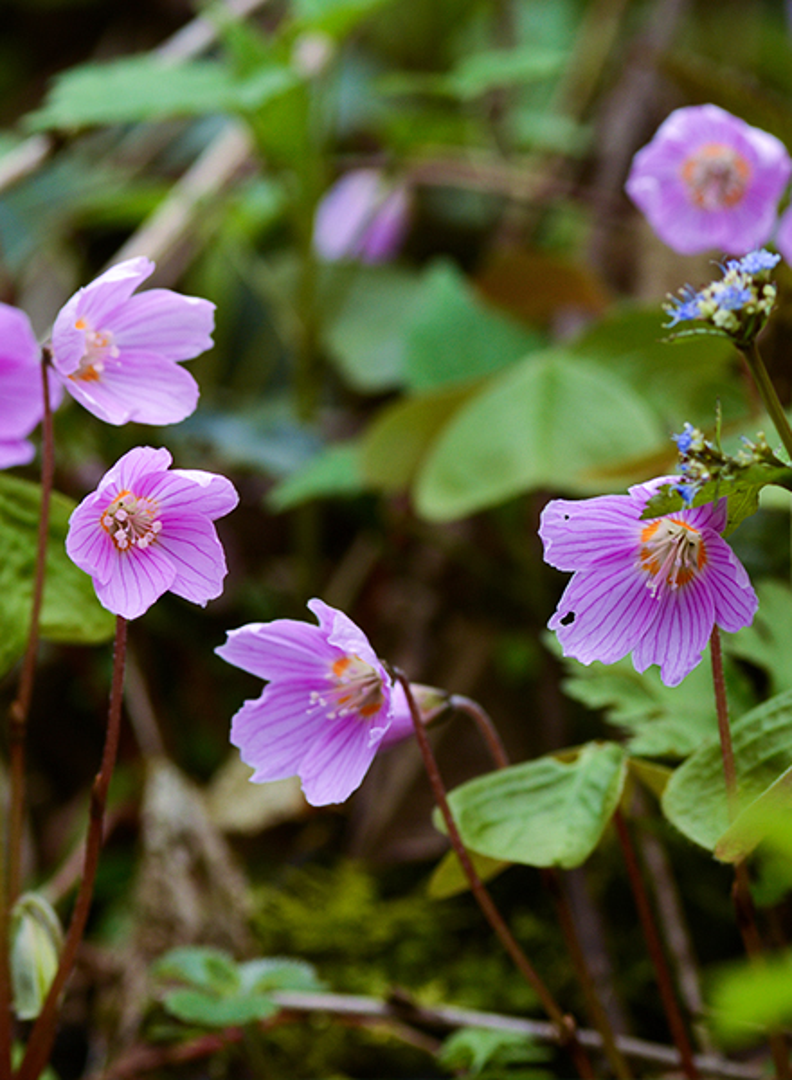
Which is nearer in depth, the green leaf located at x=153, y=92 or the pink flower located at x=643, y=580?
pink flower
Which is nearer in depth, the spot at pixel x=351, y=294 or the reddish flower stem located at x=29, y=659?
reddish flower stem located at x=29, y=659
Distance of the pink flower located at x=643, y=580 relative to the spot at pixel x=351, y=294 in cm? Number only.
26.4
